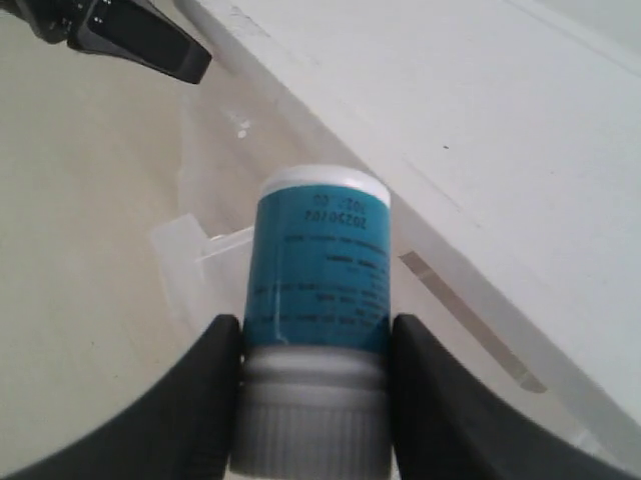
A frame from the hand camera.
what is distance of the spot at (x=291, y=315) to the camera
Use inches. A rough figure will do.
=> ~4in.
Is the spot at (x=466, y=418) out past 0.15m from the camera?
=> No.
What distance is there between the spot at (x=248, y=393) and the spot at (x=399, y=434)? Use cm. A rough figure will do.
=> ~3cm.
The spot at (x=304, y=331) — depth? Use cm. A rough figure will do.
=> ~10cm.
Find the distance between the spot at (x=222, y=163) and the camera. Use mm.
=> ~375mm.
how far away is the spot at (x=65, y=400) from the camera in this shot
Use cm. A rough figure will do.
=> ~35cm.
